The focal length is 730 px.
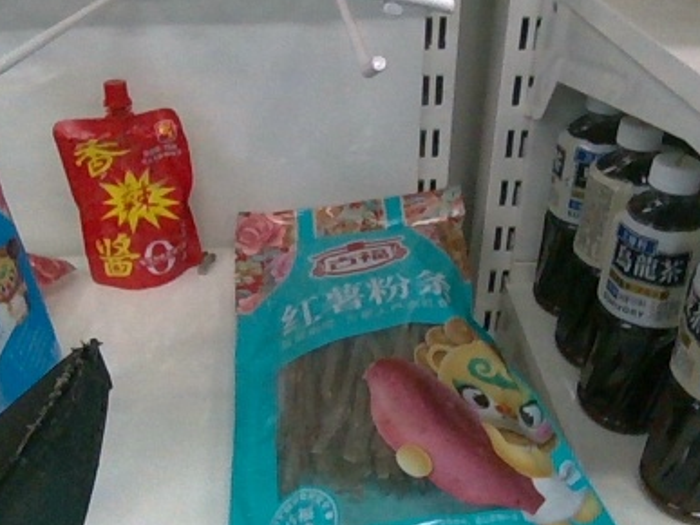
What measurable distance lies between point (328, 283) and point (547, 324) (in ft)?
0.734

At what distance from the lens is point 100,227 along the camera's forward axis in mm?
579

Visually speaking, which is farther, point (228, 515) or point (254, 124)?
point (254, 124)

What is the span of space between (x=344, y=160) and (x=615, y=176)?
8.93 inches

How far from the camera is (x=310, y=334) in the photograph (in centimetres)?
50.3

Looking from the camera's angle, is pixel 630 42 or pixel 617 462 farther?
pixel 617 462

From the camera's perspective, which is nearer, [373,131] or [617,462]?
[617,462]

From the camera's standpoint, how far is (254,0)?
0.544 meters

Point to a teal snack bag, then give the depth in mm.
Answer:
(411, 449), 402 mm

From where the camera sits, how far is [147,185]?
57.1 cm

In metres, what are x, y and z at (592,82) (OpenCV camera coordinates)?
(0.159, -0.119, 0.474)

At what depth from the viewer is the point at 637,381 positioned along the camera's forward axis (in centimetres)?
51.6

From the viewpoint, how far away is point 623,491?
503 mm

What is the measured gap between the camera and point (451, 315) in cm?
49.5

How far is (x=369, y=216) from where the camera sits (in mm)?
634

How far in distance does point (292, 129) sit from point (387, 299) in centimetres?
18.6

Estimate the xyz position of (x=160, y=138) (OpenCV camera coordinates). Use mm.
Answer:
(-147, -96, 553)

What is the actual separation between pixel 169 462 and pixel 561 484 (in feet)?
0.757
